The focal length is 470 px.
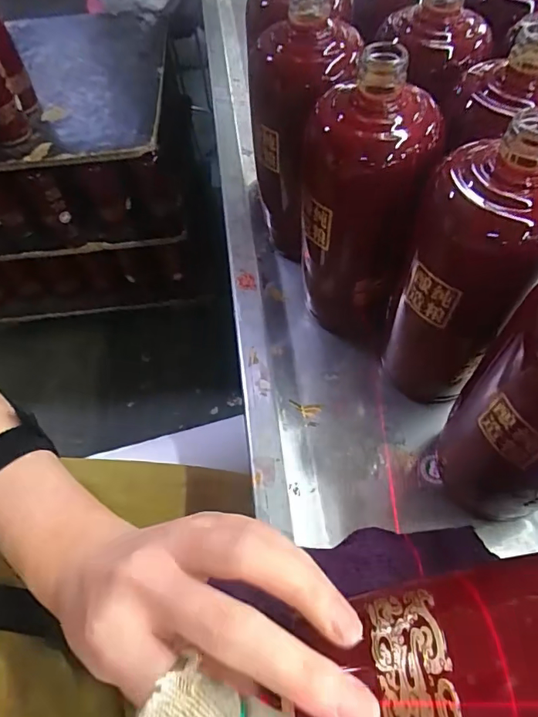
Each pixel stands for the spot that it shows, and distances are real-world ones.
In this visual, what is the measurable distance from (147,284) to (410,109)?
39.25 inches

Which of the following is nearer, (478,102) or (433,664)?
(433,664)

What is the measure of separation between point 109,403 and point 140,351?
15.3 cm

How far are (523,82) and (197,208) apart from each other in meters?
0.827

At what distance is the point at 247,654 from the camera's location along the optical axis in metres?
0.148

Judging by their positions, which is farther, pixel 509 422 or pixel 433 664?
pixel 509 422

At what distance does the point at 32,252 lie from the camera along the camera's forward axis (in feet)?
3.421

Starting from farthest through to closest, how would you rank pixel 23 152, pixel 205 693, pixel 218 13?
pixel 23 152, pixel 218 13, pixel 205 693

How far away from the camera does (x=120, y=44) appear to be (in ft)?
3.522

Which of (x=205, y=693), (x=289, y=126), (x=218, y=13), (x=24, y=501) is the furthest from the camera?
(x=218, y=13)

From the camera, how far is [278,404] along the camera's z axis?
13.78 inches

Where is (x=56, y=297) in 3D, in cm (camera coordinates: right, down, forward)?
(-53.9, -15.4, 121.3)

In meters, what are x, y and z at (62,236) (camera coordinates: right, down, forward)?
(-0.448, -0.263, 1.040)

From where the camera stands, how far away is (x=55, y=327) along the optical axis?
1.224 m

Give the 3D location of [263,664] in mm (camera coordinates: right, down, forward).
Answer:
(-2, 98, 146)

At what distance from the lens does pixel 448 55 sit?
0.320 m

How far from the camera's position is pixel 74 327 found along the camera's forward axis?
122.8 cm

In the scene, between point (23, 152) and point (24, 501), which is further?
point (23, 152)

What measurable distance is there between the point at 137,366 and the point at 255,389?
2.976ft

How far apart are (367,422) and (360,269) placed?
0.121 meters

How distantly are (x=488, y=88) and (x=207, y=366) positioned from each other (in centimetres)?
94.9

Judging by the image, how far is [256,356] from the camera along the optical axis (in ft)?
1.215

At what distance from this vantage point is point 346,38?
0.324 m
